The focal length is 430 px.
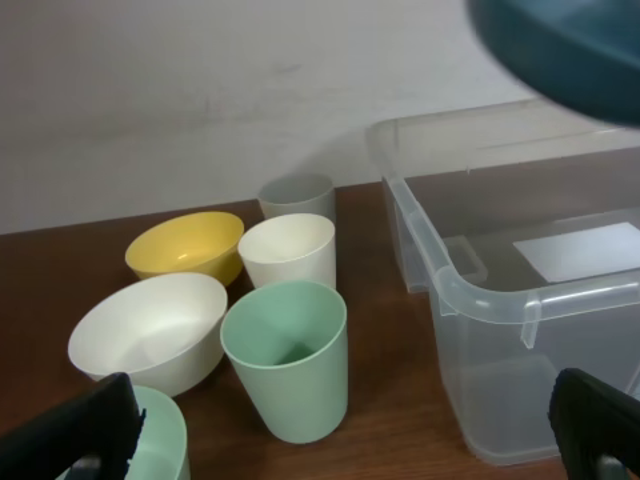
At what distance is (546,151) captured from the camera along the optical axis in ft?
1.324

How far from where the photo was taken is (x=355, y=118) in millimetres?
570

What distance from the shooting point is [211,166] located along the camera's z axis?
605mm

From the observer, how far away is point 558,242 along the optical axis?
40.8cm

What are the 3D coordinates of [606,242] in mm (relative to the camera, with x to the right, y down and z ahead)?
(274, 2, 394)

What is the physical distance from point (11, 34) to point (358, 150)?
1.426 feet

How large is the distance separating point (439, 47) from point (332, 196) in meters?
0.267

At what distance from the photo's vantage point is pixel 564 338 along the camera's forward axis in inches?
7.05

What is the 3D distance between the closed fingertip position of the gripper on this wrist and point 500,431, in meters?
0.165

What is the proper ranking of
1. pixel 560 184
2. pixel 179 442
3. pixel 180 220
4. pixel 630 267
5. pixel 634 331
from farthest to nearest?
pixel 180 220 > pixel 560 184 > pixel 630 267 > pixel 179 442 > pixel 634 331

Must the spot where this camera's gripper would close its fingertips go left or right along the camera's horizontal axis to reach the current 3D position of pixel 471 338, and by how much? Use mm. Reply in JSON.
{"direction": "right", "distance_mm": 57}

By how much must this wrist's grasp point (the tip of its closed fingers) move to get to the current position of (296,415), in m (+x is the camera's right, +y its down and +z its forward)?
(-0.019, 0.067, 0.154)

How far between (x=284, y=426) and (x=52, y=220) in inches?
21.59

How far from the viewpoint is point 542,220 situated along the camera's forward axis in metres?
0.440

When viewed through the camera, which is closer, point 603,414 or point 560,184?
point 603,414

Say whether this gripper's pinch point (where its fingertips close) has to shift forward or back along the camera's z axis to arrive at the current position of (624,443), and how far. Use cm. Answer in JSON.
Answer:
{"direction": "back", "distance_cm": 2.7}

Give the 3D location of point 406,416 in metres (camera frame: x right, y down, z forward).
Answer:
(0.055, 0.113, 0.273)

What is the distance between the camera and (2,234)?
65.9 centimetres

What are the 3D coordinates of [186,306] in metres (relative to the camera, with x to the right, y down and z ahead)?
(-0.117, 0.058, 0.391)

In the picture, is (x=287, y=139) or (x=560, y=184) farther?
(x=287, y=139)

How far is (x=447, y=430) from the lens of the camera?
0.848 feet

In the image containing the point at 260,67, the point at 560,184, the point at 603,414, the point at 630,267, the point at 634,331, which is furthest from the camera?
the point at 260,67

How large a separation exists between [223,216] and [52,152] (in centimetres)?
28.8

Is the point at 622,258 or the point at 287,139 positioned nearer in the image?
the point at 622,258

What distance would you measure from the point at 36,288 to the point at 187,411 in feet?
0.983

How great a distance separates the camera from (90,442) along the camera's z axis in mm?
81

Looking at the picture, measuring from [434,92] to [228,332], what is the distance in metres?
0.434
